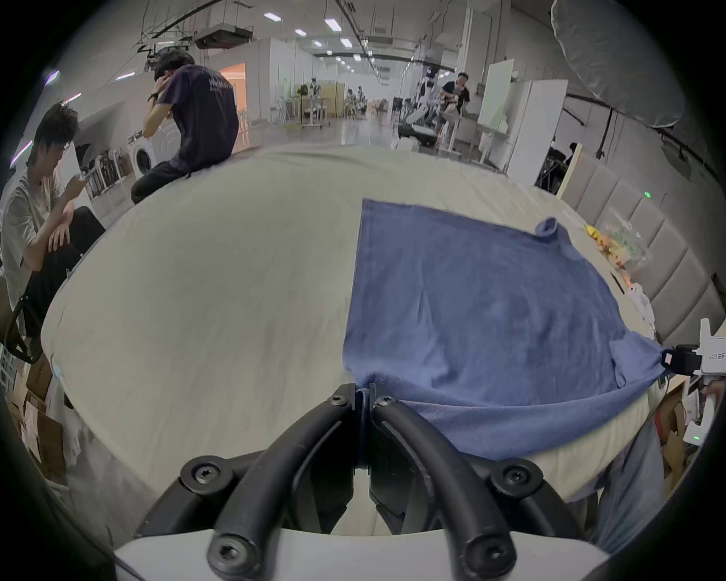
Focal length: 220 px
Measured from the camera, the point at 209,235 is 33 centimeters away.
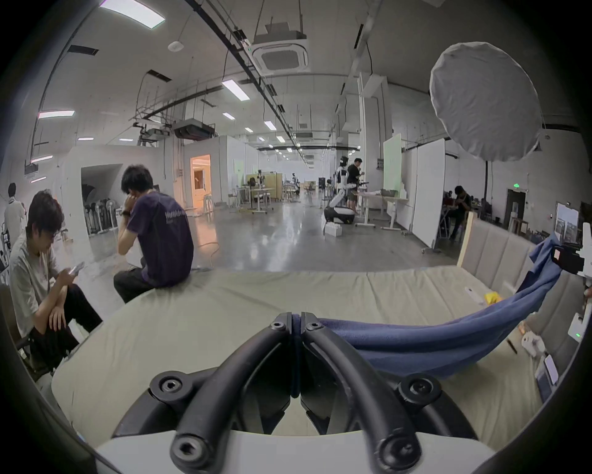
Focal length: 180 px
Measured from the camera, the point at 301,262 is 219 centimeters away.
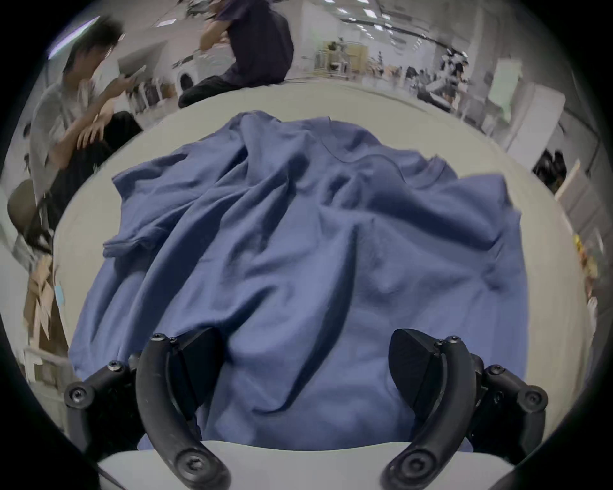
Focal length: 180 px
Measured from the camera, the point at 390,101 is 40 centimeters away.
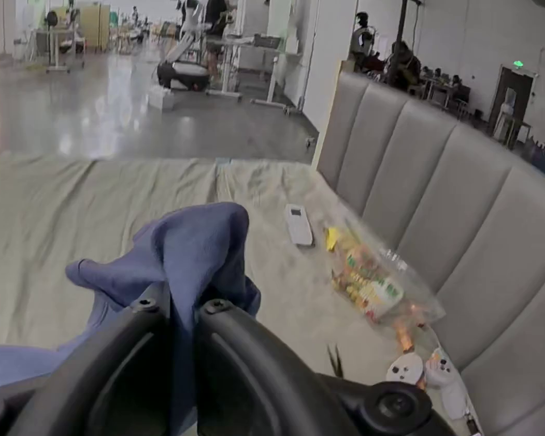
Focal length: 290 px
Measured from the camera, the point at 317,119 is 290 centimeters away.
